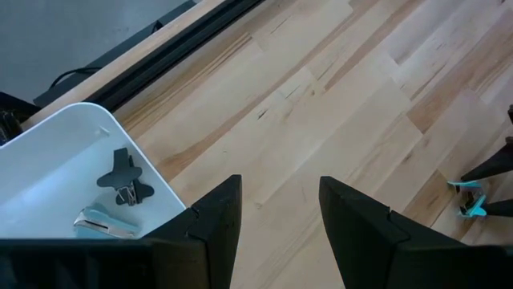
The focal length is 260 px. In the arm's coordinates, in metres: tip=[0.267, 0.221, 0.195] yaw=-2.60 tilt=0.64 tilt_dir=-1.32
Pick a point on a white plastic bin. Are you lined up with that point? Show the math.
White plastic bin: at (56, 160)
Going straight down, the gripper lands at: (233, 207)
Offset right in the image ≈ -0.175 m
Offset up in the image ≈ 0.042 m
Image right, in the arm's axes = (cos(yaw), sin(yaw)) = (cos(-2.60), sin(-2.60)) = (-0.857, -0.516)
Image up, in the arm's axes = (-sin(yaw), cos(yaw)) = (0.516, -0.857)
Move = offset right × image right + offset up × image up = -0.175 × (-0.857, -0.516) + 0.042 × (0.516, -0.857) = (0.172, 0.054) m
New position = tip + move = (0.267, 0.221) + (0.172, 0.054) = (0.439, 0.275) m
Distance to move = √(0.172² + 0.054²) = 0.180 m
Lined up (within 0.02 m)? 0.180 ≥ 0.02, so no
